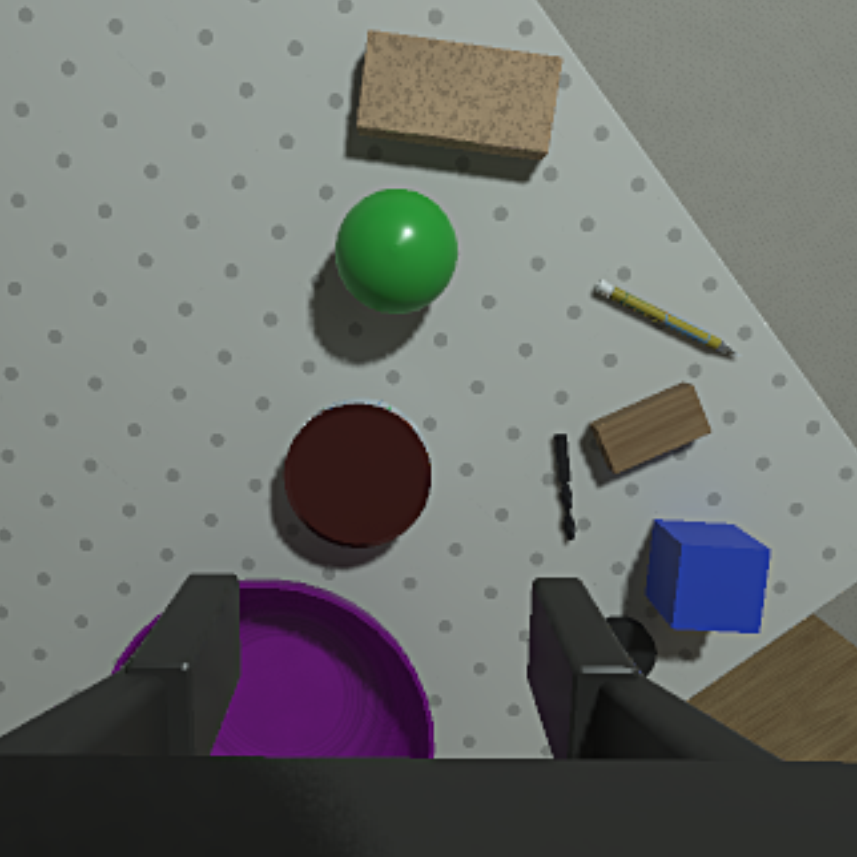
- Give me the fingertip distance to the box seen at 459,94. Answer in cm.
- 35.8 cm.
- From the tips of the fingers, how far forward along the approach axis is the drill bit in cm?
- Around 32.7 cm forward.
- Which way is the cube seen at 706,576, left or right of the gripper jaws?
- Right.
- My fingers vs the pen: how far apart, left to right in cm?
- 15.9 cm to the right, roughly.
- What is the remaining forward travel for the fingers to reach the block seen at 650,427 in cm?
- Approx. 31.7 cm.
